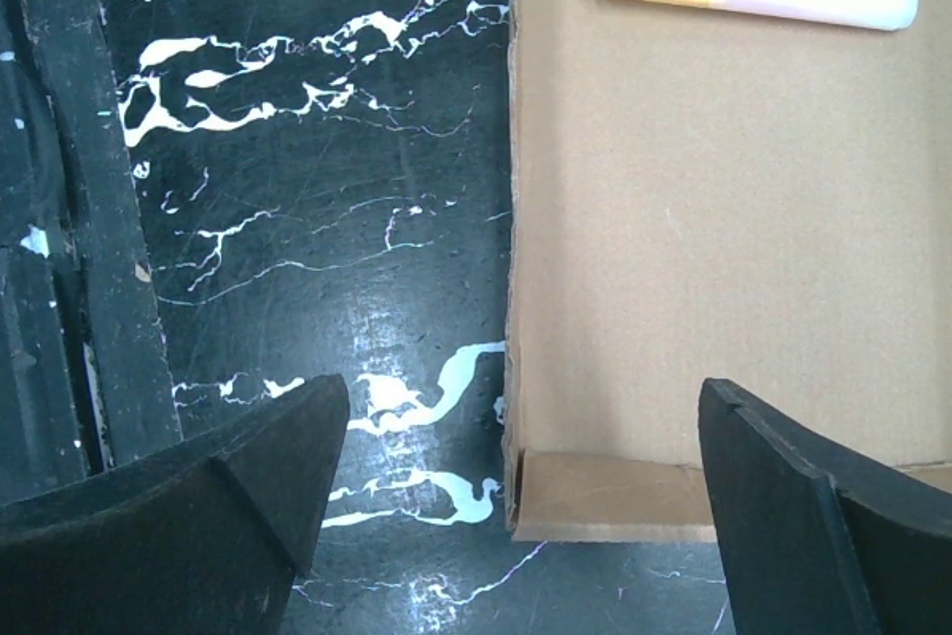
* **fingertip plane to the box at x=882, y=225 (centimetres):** 11.0
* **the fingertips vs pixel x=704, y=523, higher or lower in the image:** higher
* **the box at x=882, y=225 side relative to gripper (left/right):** right
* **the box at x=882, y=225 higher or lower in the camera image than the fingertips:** higher
